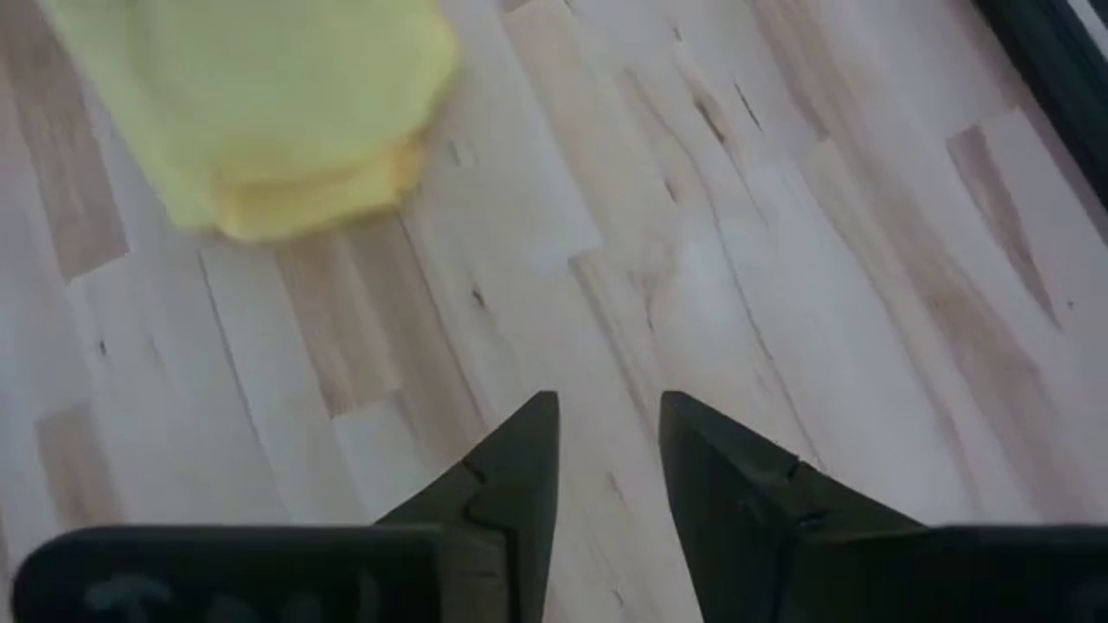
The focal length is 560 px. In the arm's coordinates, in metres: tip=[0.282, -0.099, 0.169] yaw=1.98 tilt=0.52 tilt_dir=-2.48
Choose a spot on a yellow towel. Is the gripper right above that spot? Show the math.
Yellow towel: at (270, 96)
Spot straight below the gripper: (627, 403)
Gap right in the image ≈ -0.177 m
Gap up in the image ≈ 0.155 m
Image right, in the arm's axes = (cos(yaw), sin(yaw)) = (cos(1.98), sin(1.98)) = (-0.398, 0.917)
Image up, in the arm's axes = (-sin(yaw), cos(yaw)) = (-0.917, -0.398)
Move = gap right · image right + gap up · image up = -0.177 · (-0.398, 0.917) + 0.155 · (-0.917, -0.398) = (-0.072, -0.224) m
Target = tip + move = (0.282, -0.099) + (-0.072, -0.224) = (0.210, -0.323) m
Distance to move = √((-0.072)² + (-0.224)²) = 0.235 m
Lined up (within 0.02 m)? 0.235 ≥ 0.02, so no
